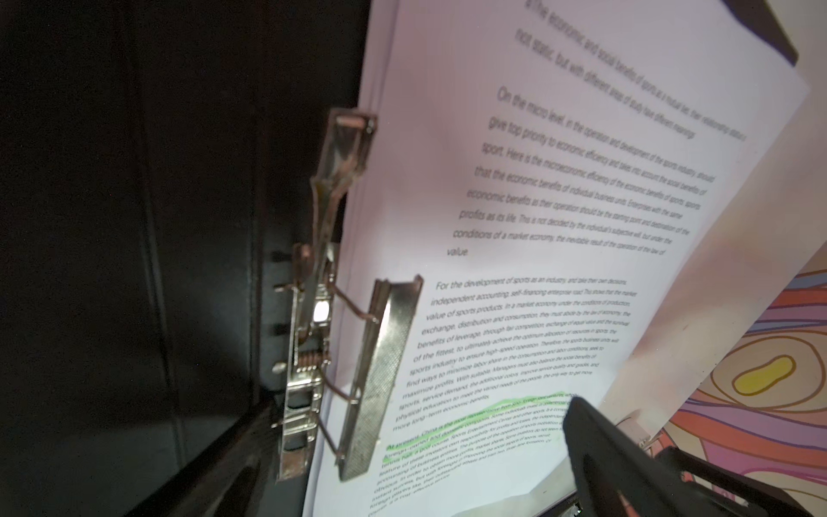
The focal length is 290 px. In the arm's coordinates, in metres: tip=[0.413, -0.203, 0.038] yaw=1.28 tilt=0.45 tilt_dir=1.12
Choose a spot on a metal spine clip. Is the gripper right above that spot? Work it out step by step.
Metal spine clip: at (300, 437)
Where the gripper would land: (388, 370)
Offset right in the picture ≈ -0.036 m
Offset up in the picture ≈ -0.016 m
Picture right, in the arm's axes = (cos(yaw), sin(yaw)) = (cos(1.28), sin(1.28)) = (0.287, 0.958)
Picture up, in the arm's axes = (-sin(yaw), cos(yaw)) = (-0.958, 0.287)
Move = offset right · picture right + offset up · picture up = -0.036 · (0.287, 0.958) + (-0.016) · (-0.958, 0.287) = (0.005, -0.039) m
Target = tip + move = (0.413, -0.203) + (0.005, -0.039) = (0.418, -0.242) m
Length of the move = √(0.005² + (-0.039)²) = 0.039 m
Lined up (within 0.02 m)? 0.039 ≥ 0.02, so no
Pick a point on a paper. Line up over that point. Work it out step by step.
Paper: at (578, 126)
Where the gripper would land: (388, 370)
Offset right in the picture ≈ 0.072 m
Offset up in the picture ≈ 0.078 m
Picture right, in the arm's axes = (cos(yaw), sin(yaw)) = (cos(1.28), sin(1.28)) = (0.287, 0.958)
Picture up, in the arm's axes = (-sin(yaw), cos(yaw)) = (-0.958, 0.287)
Move = offset right · picture right + offset up · picture up = 0.072 · (0.287, 0.958) + 0.078 · (-0.958, 0.287) = (-0.054, 0.091) m
Target = tip + move = (0.413, -0.203) + (-0.054, 0.091) = (0.359, -0.112) m
Length of the move = √((-0.054)² + 0.091²) = 0.106 m
Lined up before the move (within 0.02 m)? 0.106 ≥ 0.02, so no
